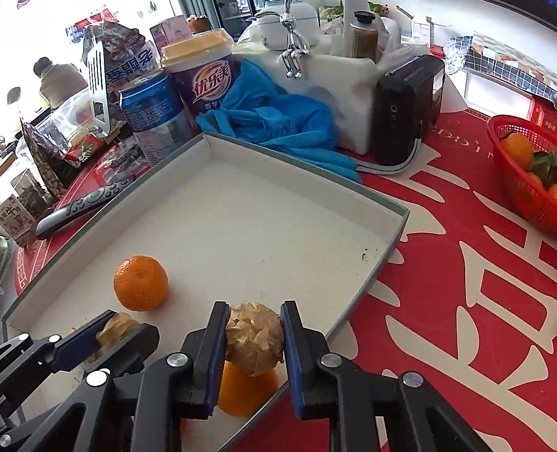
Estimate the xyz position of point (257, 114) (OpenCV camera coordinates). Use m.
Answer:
(-0.018, -0.106, 0.237)

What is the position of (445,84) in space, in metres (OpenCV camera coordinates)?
(0.237, -0.200, 0.283)

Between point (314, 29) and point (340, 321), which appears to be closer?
point (340, 321)

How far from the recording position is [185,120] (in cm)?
26.2

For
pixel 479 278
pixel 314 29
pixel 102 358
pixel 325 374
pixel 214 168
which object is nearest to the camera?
pixel 325 374

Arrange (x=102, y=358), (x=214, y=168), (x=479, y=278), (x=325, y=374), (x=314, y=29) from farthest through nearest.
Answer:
(x=214, y=168) → (x=314, y=29) → (x=479, y=278) → (x=102, y=358) → (x=325, y=374)

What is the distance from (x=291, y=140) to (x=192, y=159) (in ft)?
0.335

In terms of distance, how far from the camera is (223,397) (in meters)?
0.103

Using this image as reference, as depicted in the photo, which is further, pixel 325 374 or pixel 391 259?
pixel 391 259

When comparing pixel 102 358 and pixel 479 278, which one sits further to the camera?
pixel 479 278

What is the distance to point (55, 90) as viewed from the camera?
1.208 m

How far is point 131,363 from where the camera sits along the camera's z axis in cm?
10.3

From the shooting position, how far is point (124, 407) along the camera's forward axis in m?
0.055

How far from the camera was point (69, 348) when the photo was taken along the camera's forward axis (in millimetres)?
102

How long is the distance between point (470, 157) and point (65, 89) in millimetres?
2155

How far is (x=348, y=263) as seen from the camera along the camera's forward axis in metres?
0.172

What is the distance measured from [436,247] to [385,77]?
0.137 metres

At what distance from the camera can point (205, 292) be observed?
0.171 metres

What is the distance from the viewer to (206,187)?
0.245 meters

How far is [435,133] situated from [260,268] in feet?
0.863

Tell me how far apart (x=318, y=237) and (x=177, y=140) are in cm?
18.2

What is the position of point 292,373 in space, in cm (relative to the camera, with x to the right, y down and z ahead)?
(0.5, 4.5, 7.4)

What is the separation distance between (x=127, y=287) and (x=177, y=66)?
0.710ft
